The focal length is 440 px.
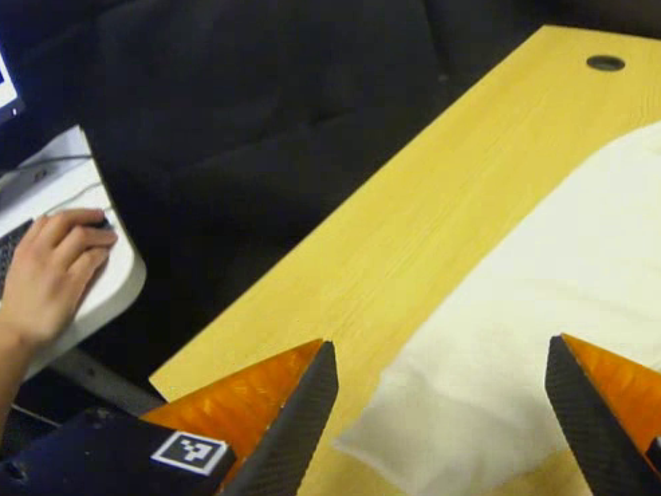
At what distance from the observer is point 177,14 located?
558 millimetres

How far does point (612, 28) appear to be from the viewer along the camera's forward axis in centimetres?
45.8

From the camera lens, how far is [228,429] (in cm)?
9.9

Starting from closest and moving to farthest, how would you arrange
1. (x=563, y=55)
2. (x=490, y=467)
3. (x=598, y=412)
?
(x=598, y=412)
(x=490, y=467)
(x=563, y=55)

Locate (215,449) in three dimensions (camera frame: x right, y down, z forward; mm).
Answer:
(-28, 50, 83)

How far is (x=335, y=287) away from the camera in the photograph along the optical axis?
0.928 ft

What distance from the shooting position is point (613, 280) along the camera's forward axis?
0.219 meters

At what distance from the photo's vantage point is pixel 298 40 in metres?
0.637

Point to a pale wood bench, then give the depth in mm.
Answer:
(449, 201), 312 mm

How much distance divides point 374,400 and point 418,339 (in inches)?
1.87

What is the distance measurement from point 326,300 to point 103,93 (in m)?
0.603

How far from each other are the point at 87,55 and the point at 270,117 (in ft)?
1.171

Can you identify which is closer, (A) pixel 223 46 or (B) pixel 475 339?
(B) pixel 475 339

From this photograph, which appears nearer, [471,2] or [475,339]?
[475,339]

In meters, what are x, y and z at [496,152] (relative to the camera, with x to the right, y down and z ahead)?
(0.142, -0.093, 0.340)

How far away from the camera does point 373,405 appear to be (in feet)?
0.714

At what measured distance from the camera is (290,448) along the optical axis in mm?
105

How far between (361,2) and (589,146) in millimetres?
516
